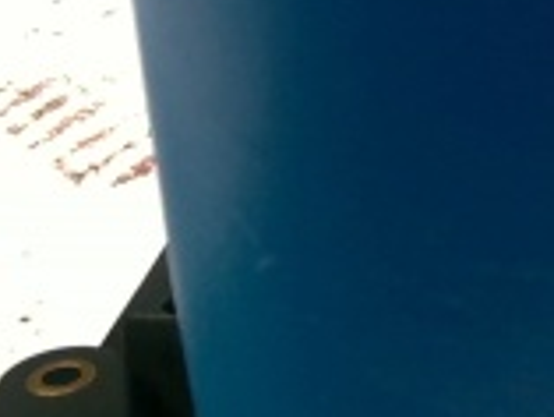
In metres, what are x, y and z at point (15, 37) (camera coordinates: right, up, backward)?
(-0.092, 0.062, -0.288)

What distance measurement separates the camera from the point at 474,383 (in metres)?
0.048

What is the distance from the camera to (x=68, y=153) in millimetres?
237

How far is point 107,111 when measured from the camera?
253mm

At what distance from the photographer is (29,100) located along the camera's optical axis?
25.8 centimetres

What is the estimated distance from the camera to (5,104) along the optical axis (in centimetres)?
25.8

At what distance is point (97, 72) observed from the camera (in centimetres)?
27.0

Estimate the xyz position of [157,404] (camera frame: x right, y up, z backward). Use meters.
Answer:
(-0.012, -0.021, -0.084)

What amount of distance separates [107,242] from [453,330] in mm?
173

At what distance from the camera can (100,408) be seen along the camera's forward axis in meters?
0.074

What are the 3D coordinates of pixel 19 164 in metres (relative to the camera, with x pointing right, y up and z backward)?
(-0.074, 0.013, -0.235)

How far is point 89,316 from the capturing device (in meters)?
0.192

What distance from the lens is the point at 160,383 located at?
85 mm
